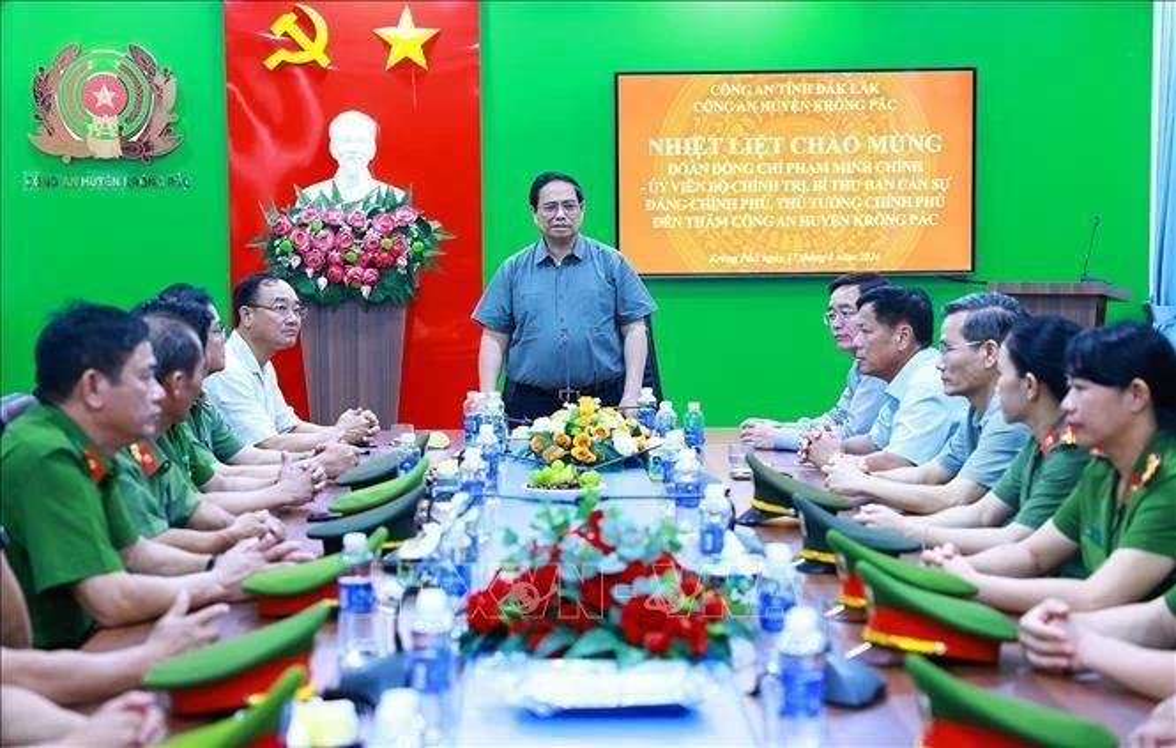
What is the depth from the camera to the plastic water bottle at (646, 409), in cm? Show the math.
Edges: (649, 387), (645, 427)
Real size across the view ≈ 13.6 cm
Size in the image = sqrt((649 - 645)^2 + (427 - 387)^2) = 40 px
Focal length ≈ 1420 px
Distance from the camera = focal length * real size / size in the image = 1420 * 13.6 / 40 = 482.8 cm
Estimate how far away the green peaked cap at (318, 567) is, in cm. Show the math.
Edges: (243, 588), (387, 538)
Real size across the view ≈ 25.3 cm
Size in the image = sqrt((387 - 243)^2 + (588 - 538)^2) = 152 px
Distance from the camera = focal length * real size / size in the image = 1420 * 25.3 / 152 = 236.4 cm
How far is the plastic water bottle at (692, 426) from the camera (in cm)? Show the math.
Edges: (694, 401), (695, 450)
Real size across the view ≈ 14.9 cm
Size in the image = sqrt((695 - 694)^2 + (450 - 401)^2) = 49 px
Distance from the camera = focal length * real size / size in the image = 1420 * 14.9 / 49 = 431.8 cm
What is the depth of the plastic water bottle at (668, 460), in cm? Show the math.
Edges: (675, 429), (657, 481)
Real size across the view ≈ 14.4 cm
Size in the image = sqrt((675 - 657)^2 + (481 - 429)^2) = 55 px
Distance from the camera = focal length * real size / size in the image = 1420 * 14.4 / 55 = 371.8 cm
